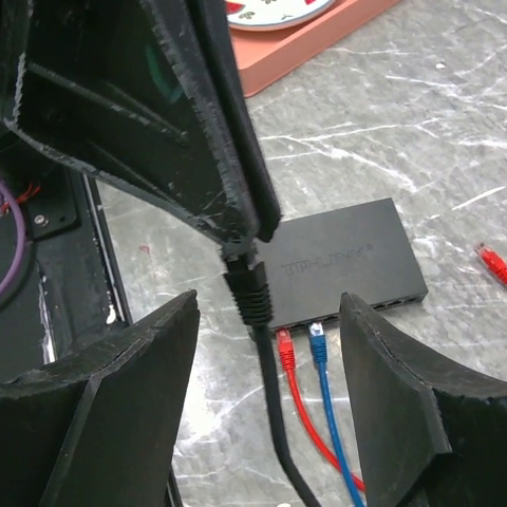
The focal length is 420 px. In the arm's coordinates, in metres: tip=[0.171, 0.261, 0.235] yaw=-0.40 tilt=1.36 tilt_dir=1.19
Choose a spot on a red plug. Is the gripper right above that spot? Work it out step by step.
Red plug: at (286, 348)
Spot straight below the gripper: (266, 302)
Error right in the image ≈ -0.011 m, ignoring height (the point only appears right of the landing spot because of the viewpoint)
Error up in the image ≈ 0.038 m, ignoring height (the point only appears below the landing spot because of the viewpoint)
Image right, in the arm's axes = (cos(yaw), sin(yaw)) = (cos(-0.40), sin(-0.40)) = (0.921, -0.389)
Image up, in the arm's axes = (-sin(yaw), cos(yaw)) = (0.389, 0.921)
Move = error right × image right + error up × image up = -0.011 × (0.921, -0.389) + 0.038 × (0.389, 0.921) = (0.005, 0.039) m
Target = tip + move = (0.171, 0.261) + (0.005, 0.039) = (0.176, 0.300) m
Length of the move = √(0.005² + 0.039²) = 0.039 m
Lined up (within 0.02 m)? 0.039 ≥ 0.02, so no
